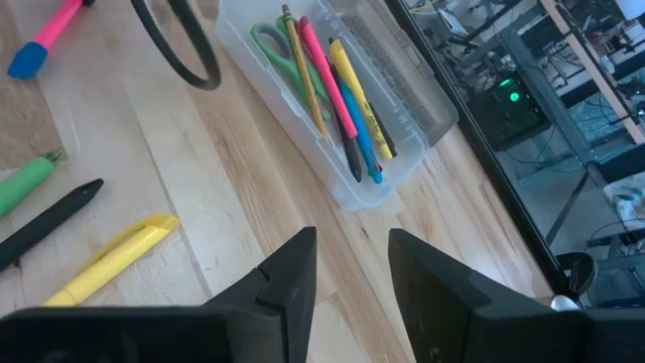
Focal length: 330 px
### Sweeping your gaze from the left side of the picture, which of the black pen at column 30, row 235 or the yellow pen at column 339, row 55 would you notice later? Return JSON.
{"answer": "the yellow pen"}

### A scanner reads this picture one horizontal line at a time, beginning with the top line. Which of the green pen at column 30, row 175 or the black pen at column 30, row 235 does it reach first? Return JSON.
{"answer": "the green pen"}

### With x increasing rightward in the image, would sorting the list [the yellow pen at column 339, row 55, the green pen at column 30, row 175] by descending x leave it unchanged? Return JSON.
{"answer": "yes"}

